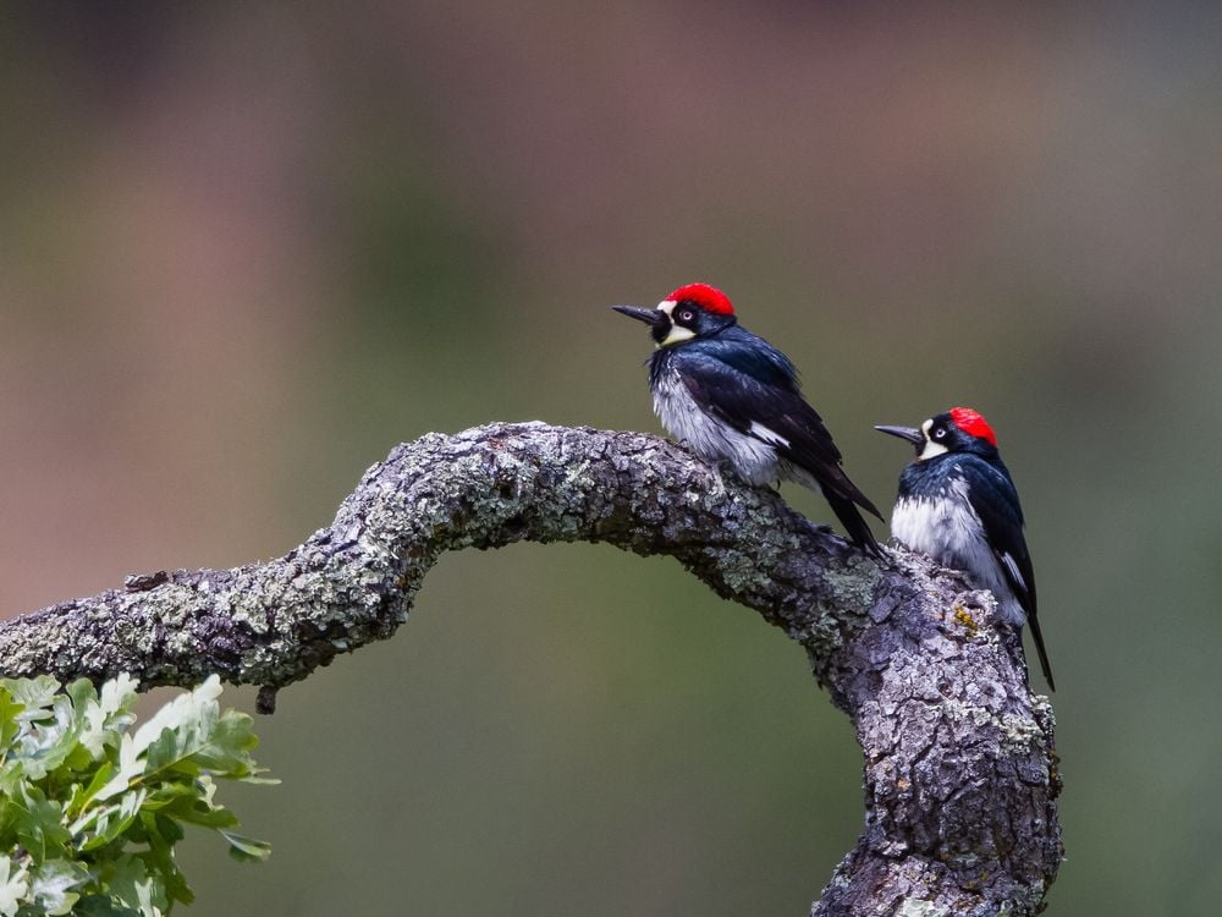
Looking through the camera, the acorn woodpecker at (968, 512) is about 103.8 centimeters away.
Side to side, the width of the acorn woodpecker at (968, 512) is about 7.1 centimeters.
